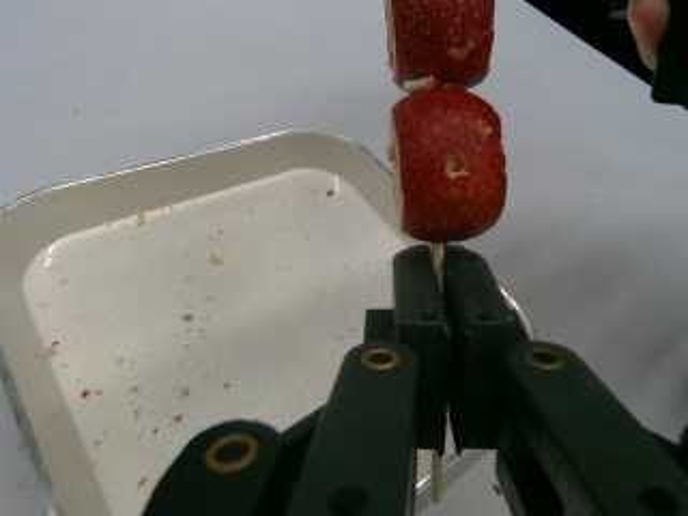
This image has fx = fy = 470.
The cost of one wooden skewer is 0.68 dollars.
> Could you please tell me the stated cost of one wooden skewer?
The stated cost of one wooden skewer is 0.68 dollars.
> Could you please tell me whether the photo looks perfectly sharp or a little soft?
The photo looks a little soft, with fine details slightly blurred.
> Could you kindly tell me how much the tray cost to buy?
I'm sorry, but I can't tell the tray's purchase price from the photo.
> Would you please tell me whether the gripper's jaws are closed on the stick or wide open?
The gripper's jaws are closed on the stick.
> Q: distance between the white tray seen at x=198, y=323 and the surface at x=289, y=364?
Approximately 0.034 metres
